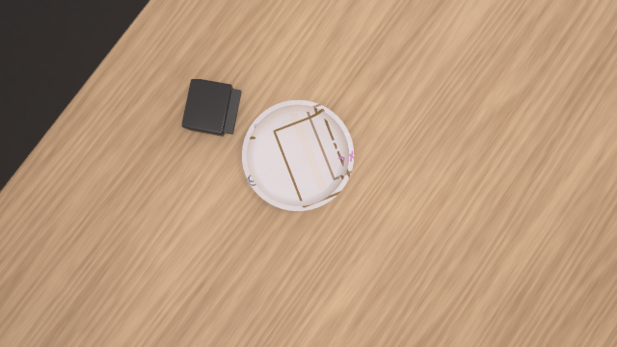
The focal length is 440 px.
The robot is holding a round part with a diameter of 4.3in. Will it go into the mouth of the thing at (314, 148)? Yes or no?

No

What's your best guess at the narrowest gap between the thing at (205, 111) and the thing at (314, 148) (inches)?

0.5

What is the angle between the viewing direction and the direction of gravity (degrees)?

6

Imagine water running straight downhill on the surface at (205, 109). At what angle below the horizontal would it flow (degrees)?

0

